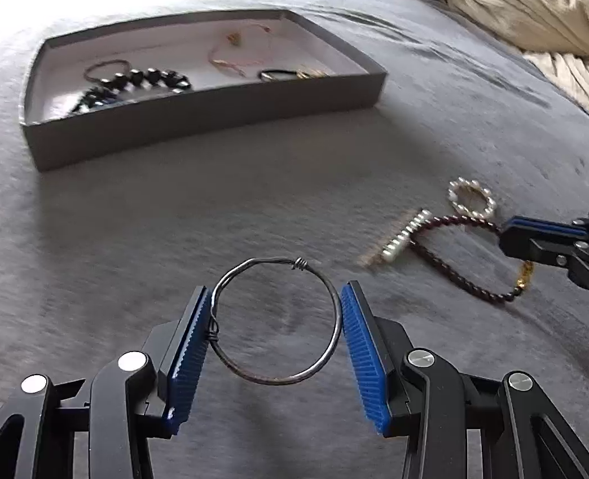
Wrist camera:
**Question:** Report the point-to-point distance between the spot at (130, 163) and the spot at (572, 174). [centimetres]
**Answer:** 44.5 cm

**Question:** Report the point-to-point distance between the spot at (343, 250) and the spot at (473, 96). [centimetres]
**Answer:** 32.7 cm

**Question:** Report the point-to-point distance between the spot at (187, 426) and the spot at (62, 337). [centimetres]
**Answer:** 6.3 cm

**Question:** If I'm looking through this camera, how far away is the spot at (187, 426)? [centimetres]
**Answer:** 10.7 cm

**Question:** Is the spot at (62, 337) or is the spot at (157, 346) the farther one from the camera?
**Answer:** the spot at (62, 337)

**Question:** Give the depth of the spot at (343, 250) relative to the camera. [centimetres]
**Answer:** 17.8 cm

